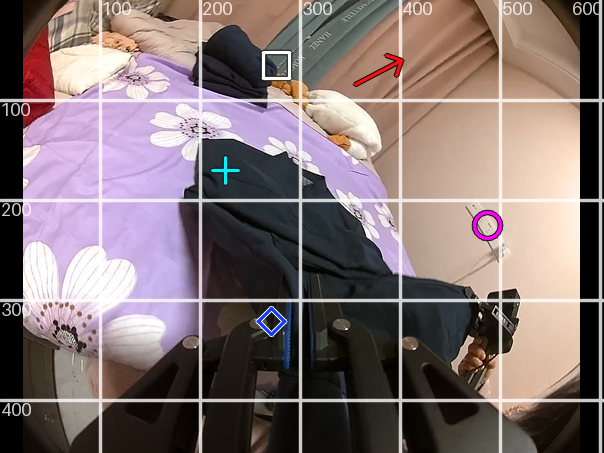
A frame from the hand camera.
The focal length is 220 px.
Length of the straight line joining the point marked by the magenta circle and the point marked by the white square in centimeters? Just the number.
168.9
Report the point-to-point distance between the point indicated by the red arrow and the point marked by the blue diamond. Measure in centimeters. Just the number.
184.1
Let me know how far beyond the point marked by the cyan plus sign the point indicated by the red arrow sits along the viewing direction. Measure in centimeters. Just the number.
77.3
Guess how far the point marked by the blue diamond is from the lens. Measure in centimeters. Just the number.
8.3
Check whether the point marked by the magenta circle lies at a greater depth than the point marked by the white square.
No
